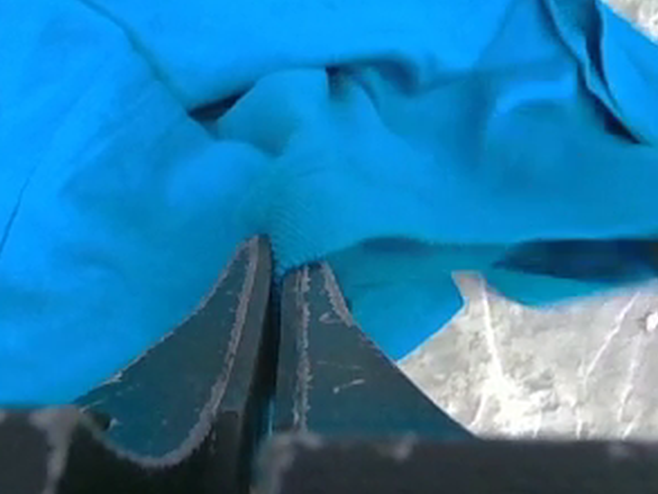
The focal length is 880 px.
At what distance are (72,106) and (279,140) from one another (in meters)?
0.059

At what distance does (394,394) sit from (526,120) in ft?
0.733

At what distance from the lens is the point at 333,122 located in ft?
0.851

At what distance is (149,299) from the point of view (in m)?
0.244

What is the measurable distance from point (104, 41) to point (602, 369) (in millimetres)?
272

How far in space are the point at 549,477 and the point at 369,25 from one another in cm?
26.0

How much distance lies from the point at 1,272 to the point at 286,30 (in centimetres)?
10.9

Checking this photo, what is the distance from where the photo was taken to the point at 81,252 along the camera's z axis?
24.4 cm

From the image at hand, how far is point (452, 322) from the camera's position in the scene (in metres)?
0.371

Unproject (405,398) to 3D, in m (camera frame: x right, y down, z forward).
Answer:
(0.007, 0.014, 0.085)

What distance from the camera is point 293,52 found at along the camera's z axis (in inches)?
10.50

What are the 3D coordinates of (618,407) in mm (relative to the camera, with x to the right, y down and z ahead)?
(133, 73, 413)

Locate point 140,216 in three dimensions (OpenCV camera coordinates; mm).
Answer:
(-53, -9, 248)

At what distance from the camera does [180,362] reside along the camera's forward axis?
0.094 meters

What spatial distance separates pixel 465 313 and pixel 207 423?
0.304 meters

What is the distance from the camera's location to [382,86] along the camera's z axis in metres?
0.290

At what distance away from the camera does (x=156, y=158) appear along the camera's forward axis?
0.253 m

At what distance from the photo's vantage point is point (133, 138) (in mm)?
251
